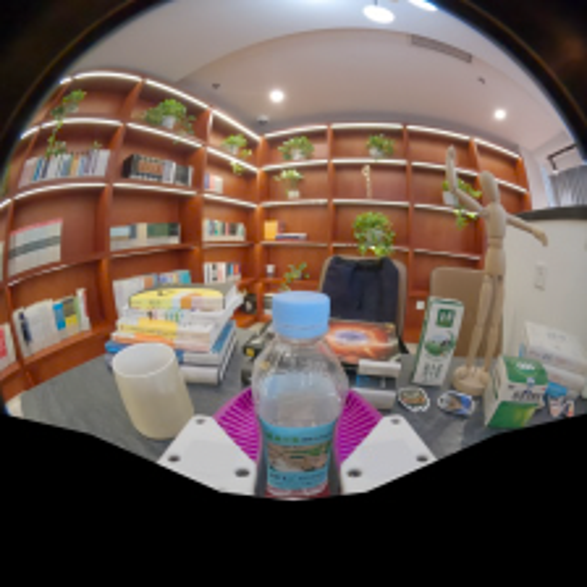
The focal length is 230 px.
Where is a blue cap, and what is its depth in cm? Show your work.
Pixel: (297, 315)
Opposite edges: (273, 314), (328, 314)
Span in the image = 328 - 273 = 55 px
Real span: about 2.6 cm
Distance from the camera = focal length * real span / span in the image = 230 * 2.6 / 55 = 10.9 cm
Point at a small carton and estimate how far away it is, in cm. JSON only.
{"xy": [444, 318], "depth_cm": 26.2}
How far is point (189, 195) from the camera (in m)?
1.563
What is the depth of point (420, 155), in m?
1.728
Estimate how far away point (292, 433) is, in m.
0.109
